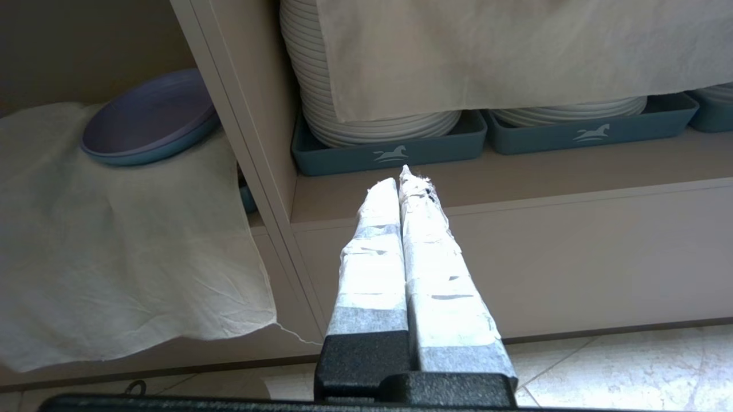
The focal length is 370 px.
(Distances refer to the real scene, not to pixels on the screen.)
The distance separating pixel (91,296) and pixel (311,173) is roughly 12.3 inches.
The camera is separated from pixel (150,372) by 28.4 inches.
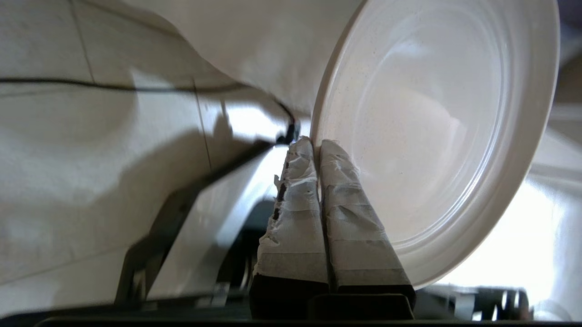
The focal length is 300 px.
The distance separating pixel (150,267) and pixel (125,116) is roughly 11.9 inches.
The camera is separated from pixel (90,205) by 22.6 inches.
